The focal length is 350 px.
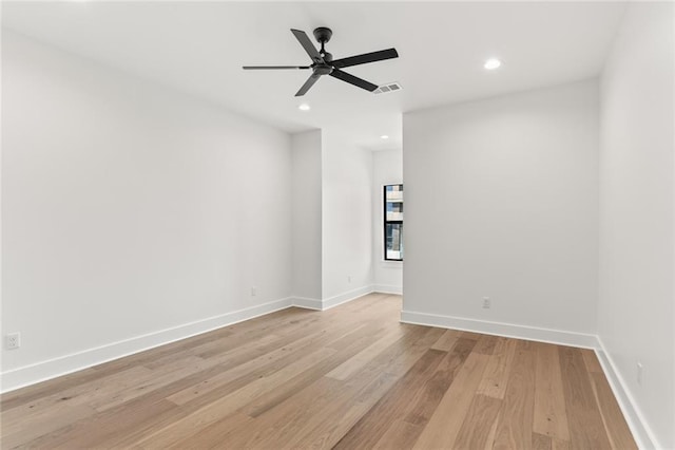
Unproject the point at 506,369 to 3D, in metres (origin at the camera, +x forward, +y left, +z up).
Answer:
(3.09, -1.49, -1.27)

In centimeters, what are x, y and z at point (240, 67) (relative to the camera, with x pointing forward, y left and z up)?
(334, 92, 150)

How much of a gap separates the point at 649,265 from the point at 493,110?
265 centimetres

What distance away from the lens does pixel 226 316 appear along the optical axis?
178 inches

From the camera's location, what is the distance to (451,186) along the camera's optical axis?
14.3 ft

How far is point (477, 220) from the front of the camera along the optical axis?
4.20 m

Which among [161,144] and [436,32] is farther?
[161,144]

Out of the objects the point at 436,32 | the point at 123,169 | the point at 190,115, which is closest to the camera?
the point at 436,32

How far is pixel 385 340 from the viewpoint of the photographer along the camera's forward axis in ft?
12.7

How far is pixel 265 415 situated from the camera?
233cm

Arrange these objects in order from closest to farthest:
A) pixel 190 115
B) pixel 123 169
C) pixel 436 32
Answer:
1. pixel 436 32
2. pixel 123 169
3. pixel 190 115

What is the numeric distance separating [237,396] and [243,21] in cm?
279

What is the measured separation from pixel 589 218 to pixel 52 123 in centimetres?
511

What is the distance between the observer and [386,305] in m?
5.68

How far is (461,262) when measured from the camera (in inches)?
169

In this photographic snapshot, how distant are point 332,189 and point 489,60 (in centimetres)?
311

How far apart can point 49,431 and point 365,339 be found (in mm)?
2740

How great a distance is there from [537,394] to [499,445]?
82 cm

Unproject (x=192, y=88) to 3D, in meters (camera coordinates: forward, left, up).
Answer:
(3.85, 1.60, 1.50)

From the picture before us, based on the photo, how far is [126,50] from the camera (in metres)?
3.04

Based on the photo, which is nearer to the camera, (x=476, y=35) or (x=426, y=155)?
(x=476, y=35)

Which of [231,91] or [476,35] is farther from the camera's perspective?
[231,91]

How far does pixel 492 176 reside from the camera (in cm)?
412
